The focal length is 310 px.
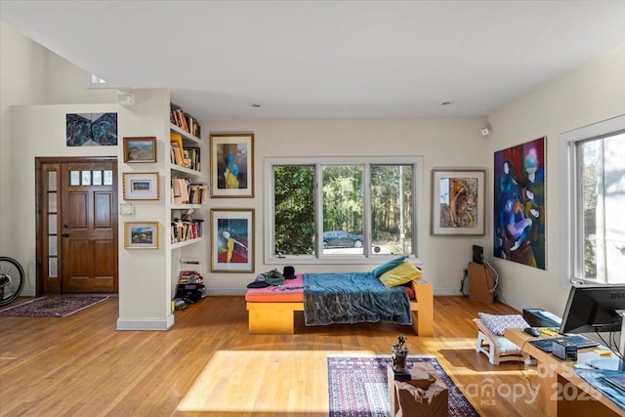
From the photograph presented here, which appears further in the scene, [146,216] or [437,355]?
[146,216]

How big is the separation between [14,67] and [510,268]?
8.20 meters

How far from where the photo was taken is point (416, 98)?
3918 mm

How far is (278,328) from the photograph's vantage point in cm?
342

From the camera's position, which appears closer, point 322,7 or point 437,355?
point 322,7

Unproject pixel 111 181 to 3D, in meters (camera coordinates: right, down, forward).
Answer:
(-3.20, -0.44, 4.99)

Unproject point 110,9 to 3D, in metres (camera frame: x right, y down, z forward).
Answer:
(-1.35, -1.34, 2.10)

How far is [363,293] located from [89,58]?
3.51 meters

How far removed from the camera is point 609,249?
113 inches

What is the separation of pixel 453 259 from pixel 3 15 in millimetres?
5463

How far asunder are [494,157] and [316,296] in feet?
10.8

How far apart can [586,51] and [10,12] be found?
4.48 m

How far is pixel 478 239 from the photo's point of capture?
15.6 ft

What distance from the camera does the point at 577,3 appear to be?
2.06 meters

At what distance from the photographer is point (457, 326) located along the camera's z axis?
3.56 meters

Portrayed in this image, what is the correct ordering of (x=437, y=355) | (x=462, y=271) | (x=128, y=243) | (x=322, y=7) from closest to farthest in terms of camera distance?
(x=322, y=7) < (x=437, y=355) < (x=128, y=243) < (x=462, y=271)

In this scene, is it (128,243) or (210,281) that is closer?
(128,243)

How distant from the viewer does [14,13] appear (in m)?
2.13

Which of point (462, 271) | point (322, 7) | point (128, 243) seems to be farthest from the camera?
point (462, 271)

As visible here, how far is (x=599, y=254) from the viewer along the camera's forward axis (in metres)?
2.98

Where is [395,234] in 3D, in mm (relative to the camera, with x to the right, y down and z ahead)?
(1319, 416, 4941)

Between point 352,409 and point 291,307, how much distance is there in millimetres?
1442

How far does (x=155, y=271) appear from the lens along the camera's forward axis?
353 cm
